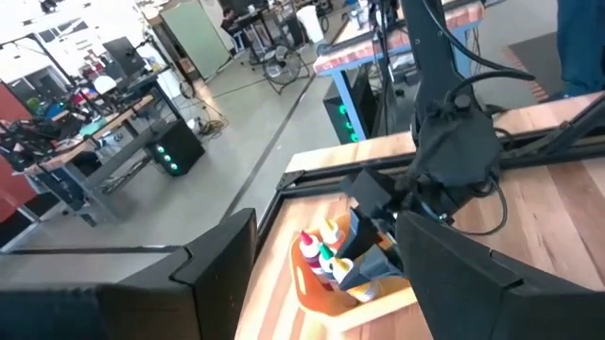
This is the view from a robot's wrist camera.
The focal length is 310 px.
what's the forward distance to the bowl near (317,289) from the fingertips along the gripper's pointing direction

Approx. 24.7 cm

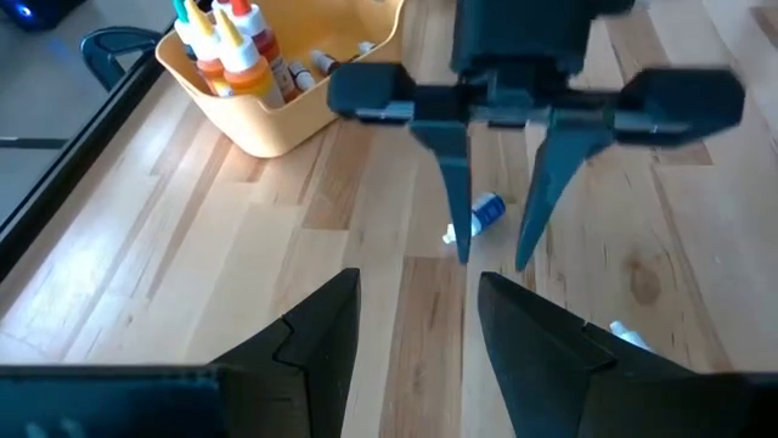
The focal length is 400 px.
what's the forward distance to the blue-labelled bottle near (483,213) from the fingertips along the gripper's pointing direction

Approx. 16.4 cm

